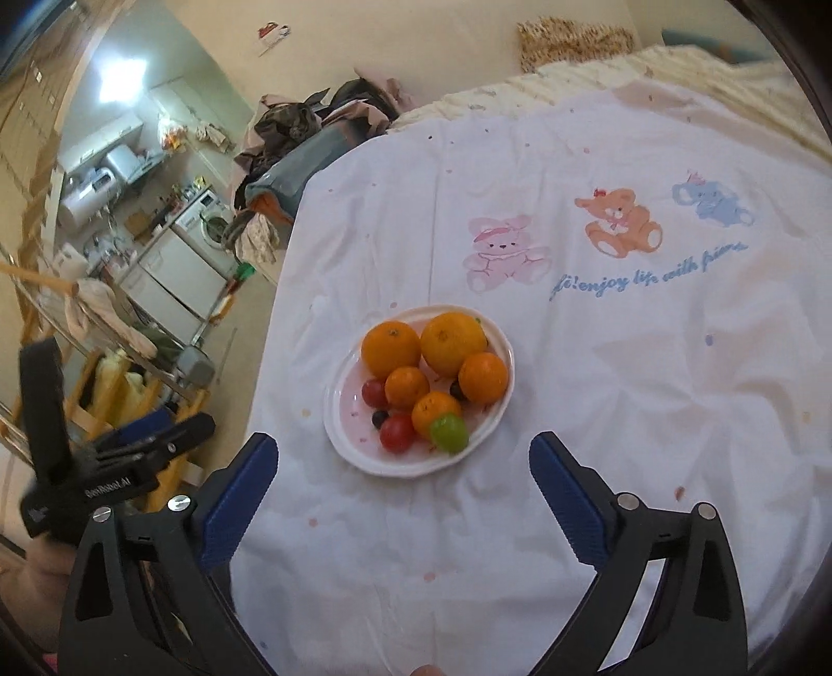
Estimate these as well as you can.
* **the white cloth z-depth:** 8 inches.
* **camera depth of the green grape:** 9 inches.
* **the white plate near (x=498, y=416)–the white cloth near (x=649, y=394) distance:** 5 inches.
